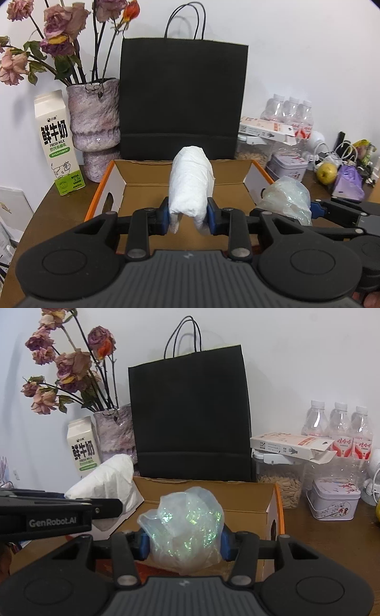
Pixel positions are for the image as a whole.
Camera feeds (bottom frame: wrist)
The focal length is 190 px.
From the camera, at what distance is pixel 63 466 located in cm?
74.0

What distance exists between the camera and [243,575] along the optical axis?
57 mm

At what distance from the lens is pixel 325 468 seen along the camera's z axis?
35.1 cm

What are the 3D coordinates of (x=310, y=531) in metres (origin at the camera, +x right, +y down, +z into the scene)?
(0.221, 0.122, 0.286)

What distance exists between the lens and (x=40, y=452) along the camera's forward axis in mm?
784

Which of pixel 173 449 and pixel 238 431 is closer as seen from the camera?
pixel 238 431

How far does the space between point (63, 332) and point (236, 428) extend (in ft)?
2.433

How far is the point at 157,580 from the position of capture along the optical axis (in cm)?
5.2

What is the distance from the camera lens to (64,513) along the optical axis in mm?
92

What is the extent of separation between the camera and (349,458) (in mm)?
323

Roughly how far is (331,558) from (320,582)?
10.88 inches

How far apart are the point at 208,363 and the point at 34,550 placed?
1.742ft

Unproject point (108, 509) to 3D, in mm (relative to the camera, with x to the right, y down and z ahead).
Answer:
(-72, 41, 157)

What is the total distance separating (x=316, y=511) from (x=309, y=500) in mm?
46

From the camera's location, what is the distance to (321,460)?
0.270m

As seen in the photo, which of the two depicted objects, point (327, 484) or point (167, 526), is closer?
point (167, 526)

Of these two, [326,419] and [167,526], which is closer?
[167,526]
